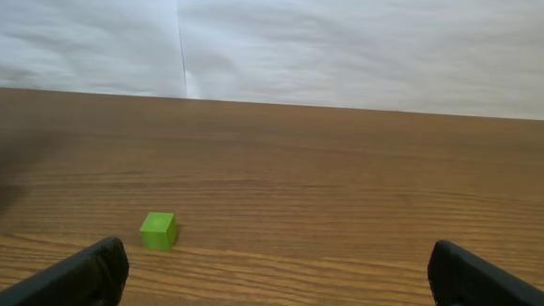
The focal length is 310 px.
Depth comparison of the surface at column 101, row 182 and the surface at column 292, row 91: the farther is the surface at column 292, row 91.
Depth comparison of the surface at column 5, row 53 and the surface at column 462, row 141: the farther is the surface at column 5, row 53.
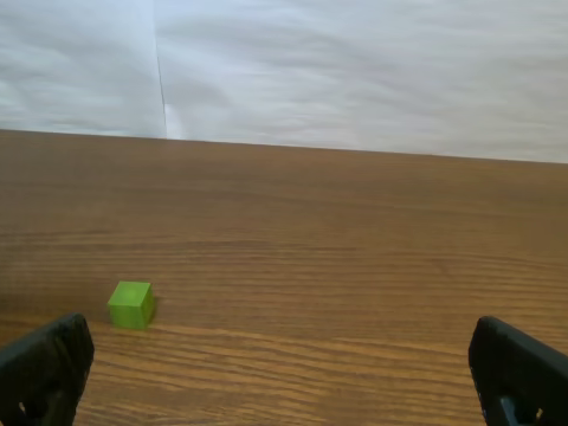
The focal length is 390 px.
Depth comparison of the surface at column 113, row 244 and the surface at column 322, row 347: the farther is the surface at column 113, row 244.
Depth comparison of the surface at column 273, row 47 and the surface at column 528, row 256: the farther is the surface at column 273, row 47.
